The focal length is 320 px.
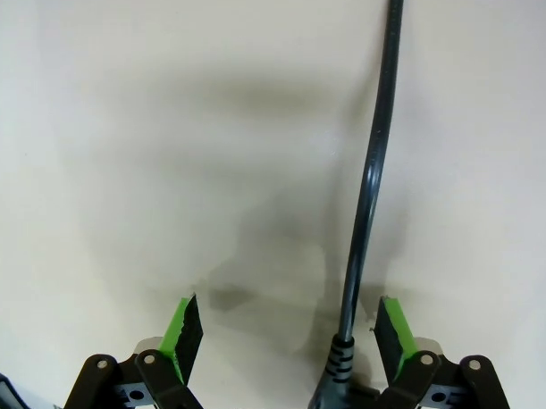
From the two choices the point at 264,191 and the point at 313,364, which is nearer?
the point at 264,191

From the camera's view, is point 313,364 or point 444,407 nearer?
point 444,407

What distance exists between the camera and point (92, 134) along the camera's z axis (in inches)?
5.52

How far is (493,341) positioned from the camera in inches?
5.79

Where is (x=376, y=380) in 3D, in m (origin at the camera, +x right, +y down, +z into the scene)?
(0.059, 0.100, 0.159)

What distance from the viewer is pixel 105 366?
85 mm

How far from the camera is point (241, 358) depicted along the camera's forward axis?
0.164 meters

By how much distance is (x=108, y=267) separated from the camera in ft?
0.518

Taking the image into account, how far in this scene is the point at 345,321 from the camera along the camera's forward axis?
0.442ft

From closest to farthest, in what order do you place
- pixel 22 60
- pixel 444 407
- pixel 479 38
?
pixel 444 407 < pixel 479 38 < pixel 22 60

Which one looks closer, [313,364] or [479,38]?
[479,38]

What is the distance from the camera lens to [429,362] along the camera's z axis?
3.36 inches

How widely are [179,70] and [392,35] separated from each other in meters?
0.091

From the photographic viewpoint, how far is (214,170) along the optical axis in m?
0.139

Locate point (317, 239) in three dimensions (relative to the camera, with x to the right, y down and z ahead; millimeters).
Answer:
(20, 16, 142)

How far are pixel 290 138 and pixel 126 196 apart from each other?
83 millimetres

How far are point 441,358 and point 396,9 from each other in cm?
13.4

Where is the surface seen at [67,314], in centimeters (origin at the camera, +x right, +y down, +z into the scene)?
(-13.3, 7.0, 17.2)

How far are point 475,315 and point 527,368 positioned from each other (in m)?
0.083

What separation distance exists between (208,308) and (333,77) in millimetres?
124

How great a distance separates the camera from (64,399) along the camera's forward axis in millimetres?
201

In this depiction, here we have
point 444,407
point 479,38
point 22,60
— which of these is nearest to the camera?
point 444,407

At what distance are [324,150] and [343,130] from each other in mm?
11
